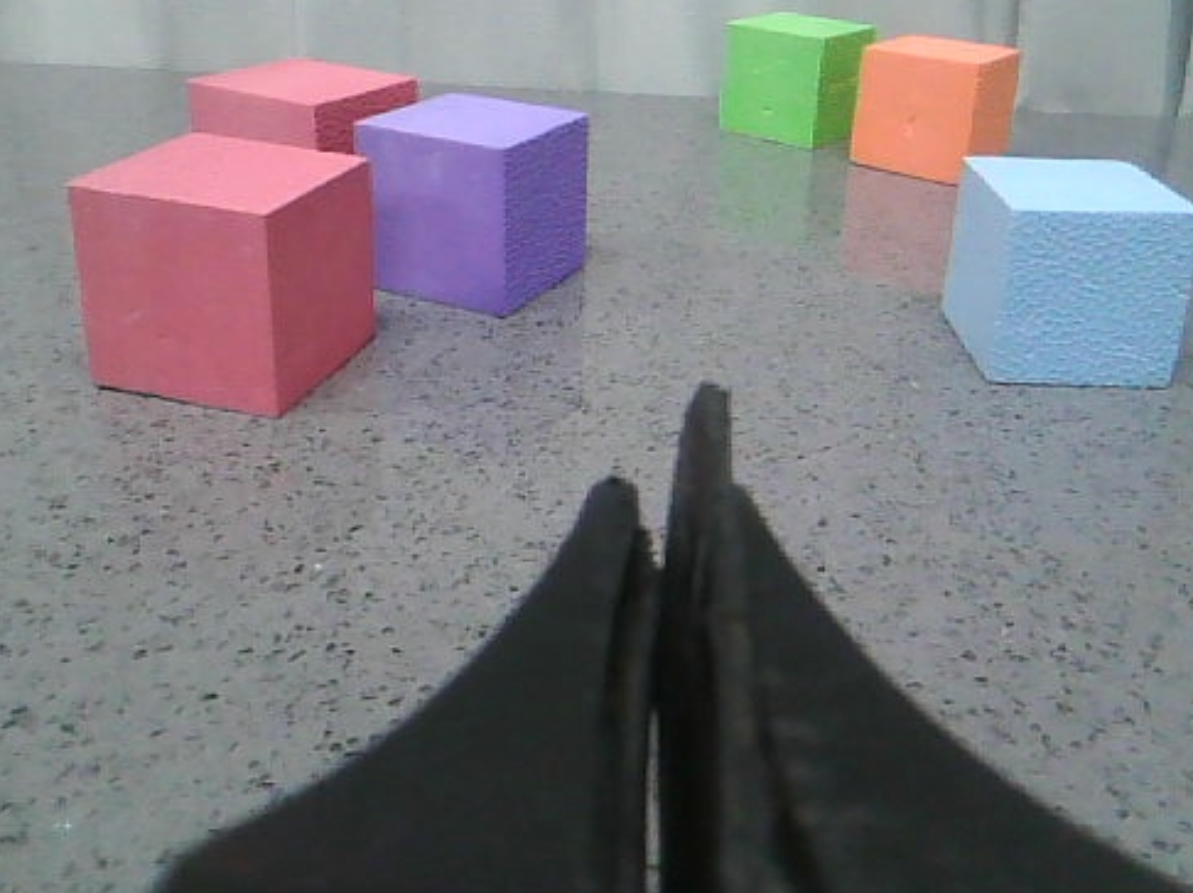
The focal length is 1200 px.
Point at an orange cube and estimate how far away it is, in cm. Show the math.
Location: (938, 96)
Edges: (857, 98), (1010, 119)
Apparent size = √((1010 - 857)² + (119 - 98)²) = 154 px
True size ≈ 7.9 cm
Distance from the camera = focal length · true size / apparent size = 1200 · 7.9 / 154 = 61.6 cm
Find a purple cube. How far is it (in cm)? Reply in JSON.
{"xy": [479, 177], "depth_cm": 39.8}
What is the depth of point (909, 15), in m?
0.742
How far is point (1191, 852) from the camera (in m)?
0.212
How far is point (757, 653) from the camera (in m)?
0.085
